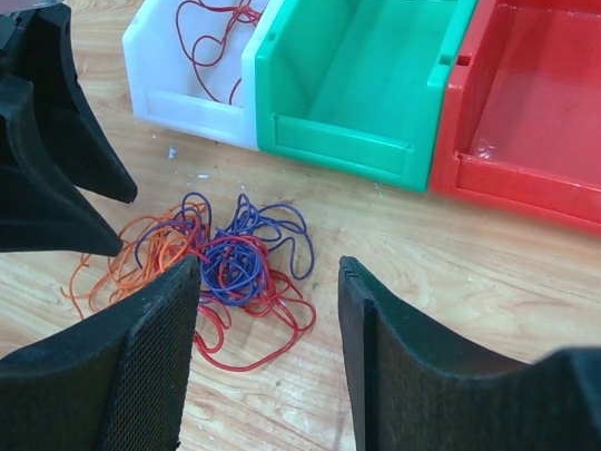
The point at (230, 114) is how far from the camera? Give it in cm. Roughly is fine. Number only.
34
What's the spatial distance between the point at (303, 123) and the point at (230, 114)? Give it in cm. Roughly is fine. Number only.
6
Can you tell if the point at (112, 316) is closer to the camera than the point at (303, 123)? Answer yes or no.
Yes.
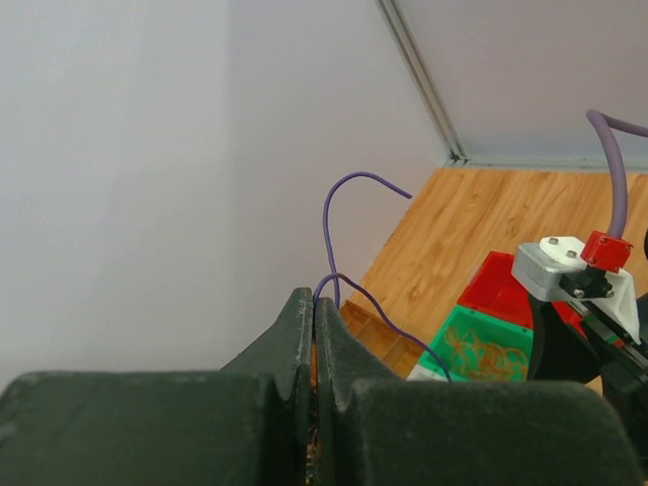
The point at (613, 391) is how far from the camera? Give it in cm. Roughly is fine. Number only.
26
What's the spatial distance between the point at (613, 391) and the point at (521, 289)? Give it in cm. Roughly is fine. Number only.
54
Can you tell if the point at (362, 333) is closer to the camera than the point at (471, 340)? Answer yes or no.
No.
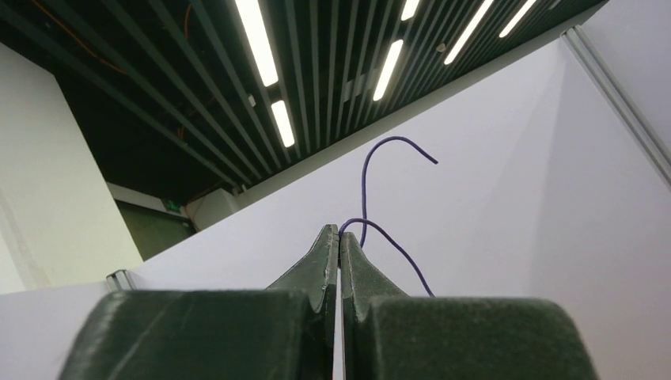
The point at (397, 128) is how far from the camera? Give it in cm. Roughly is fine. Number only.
78
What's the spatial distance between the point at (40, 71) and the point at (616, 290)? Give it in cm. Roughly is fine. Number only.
204
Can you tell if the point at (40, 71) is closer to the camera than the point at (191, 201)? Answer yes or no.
Yes.
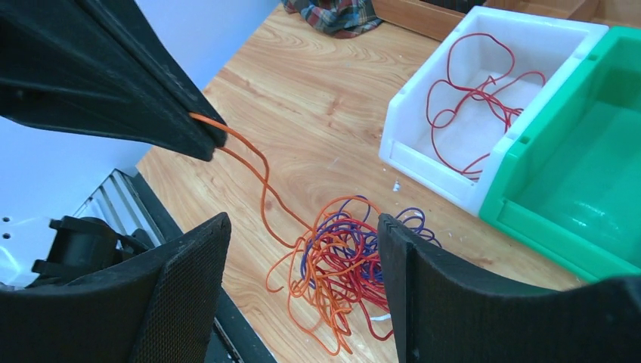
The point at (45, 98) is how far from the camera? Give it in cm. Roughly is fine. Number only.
13
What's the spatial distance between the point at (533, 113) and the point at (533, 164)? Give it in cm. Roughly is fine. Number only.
5
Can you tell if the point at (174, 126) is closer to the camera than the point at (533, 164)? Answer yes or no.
Yes.
